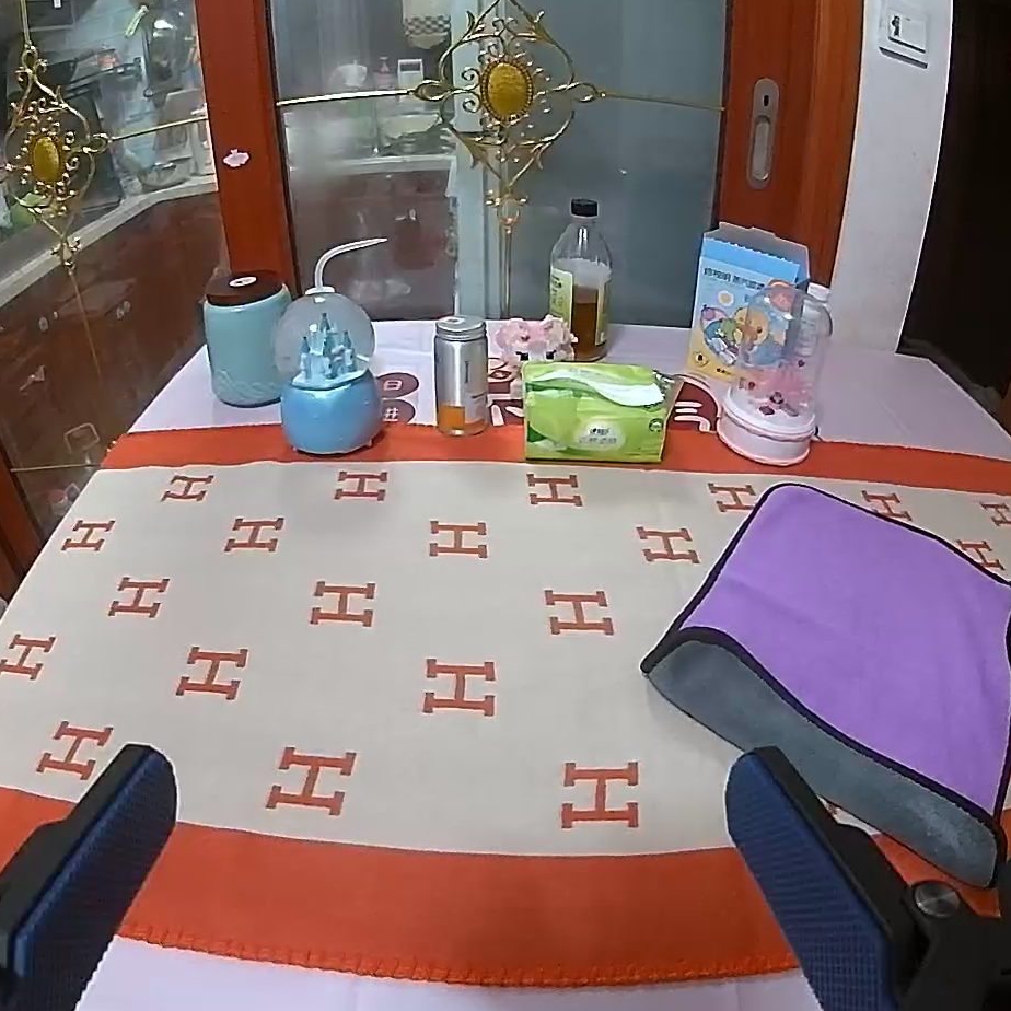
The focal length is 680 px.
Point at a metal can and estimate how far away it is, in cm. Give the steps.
Position in the image: (462, 352)
Opposite edges: (459, 316), (462, 434)
Size in the image = √((462 − 459)² + (434 − 316)²) = 118 px
Physical size ≈ 12.0 cm
Depth = focal length × physical size ÷ size in the image = 680 × 12.0 ÷ 118 = 69.2 cm
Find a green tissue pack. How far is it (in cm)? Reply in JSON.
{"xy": [602, 411], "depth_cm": 60.2}
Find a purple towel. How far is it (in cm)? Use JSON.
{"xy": [845, 639], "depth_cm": 45.3}
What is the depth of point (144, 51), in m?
0.698
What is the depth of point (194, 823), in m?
0.374
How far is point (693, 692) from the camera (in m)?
0.408
